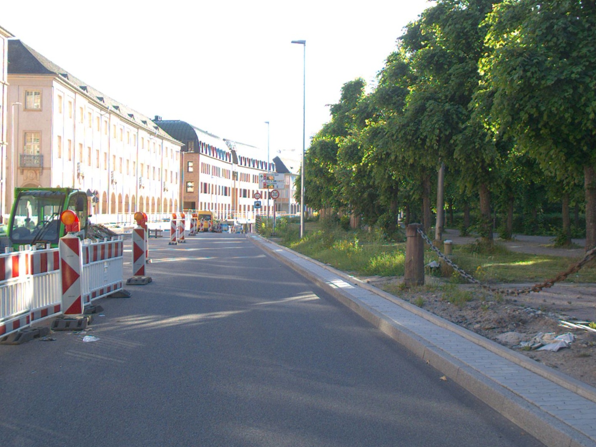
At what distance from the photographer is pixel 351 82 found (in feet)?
170

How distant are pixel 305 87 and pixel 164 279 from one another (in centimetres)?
1620

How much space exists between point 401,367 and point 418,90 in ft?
64.5

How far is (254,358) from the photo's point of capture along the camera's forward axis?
24.1ft

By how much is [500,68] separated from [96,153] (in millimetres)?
67038

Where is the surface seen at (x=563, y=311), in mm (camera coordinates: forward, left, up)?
(9491, -3644, -1152)

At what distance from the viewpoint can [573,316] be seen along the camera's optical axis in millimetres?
8404

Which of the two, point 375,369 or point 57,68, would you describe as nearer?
point 375,369

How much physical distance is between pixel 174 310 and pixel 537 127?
10.9 m

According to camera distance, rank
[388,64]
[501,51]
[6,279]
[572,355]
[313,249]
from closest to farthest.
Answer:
[572,355] < [6,279] < [501,51] < [313,249] < [388,64]

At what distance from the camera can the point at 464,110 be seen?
22.1 metres

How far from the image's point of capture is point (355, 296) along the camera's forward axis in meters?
11.4

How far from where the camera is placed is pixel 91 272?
34.6 ft

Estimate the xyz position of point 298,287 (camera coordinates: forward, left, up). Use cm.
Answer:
(1428, -1, -128)

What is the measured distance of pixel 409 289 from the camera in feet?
38.4

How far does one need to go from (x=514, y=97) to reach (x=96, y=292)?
10.9 metres

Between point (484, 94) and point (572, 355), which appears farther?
point (484, 94)

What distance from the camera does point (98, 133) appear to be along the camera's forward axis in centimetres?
7634

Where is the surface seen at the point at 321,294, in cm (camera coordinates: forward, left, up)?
(1303, -44, -129)

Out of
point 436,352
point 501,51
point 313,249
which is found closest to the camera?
point 436,352

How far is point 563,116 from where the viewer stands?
16.8 meters

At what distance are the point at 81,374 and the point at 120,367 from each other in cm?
48

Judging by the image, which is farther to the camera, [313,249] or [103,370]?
[313,249]
